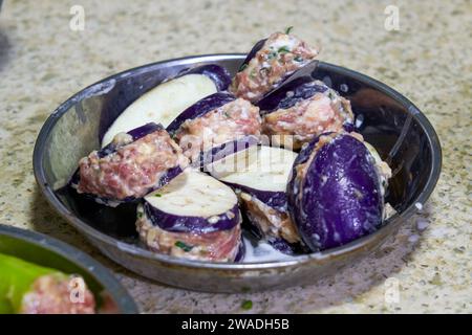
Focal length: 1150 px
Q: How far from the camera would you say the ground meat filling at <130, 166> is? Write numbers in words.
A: Fifty-nine centimetres
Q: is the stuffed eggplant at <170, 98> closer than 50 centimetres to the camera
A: Nope
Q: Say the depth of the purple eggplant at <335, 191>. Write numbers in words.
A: Fifty-seven centimetres
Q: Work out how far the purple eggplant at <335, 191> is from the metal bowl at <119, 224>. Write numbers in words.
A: Twelve centimetres
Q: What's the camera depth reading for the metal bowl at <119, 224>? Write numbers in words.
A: Sixty-one centimetres
